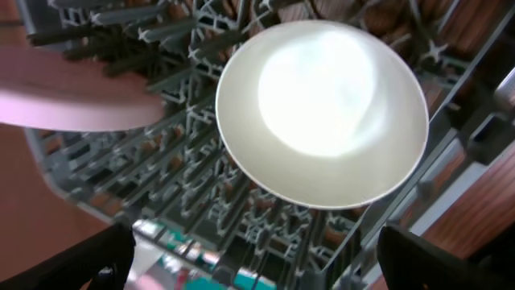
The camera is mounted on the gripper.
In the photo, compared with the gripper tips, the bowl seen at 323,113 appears higher.
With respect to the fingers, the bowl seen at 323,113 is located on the right.
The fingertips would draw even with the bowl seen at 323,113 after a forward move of 4 in.
